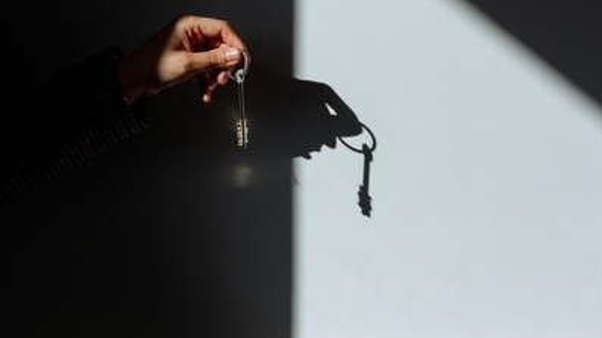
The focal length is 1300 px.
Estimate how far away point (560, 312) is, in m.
1.274
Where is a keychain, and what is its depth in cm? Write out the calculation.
Location: (241, 114)
Endpoints: (241, 49), (241, 147)
Size in the image = 147 - 49 = 98 px
True size ≈ 9.0 cm
Depth = focal length · true size / size in the image = 1300 · 9.0 / 98 = 119.4 cm
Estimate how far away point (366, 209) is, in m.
1.264
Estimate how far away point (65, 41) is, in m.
1.245
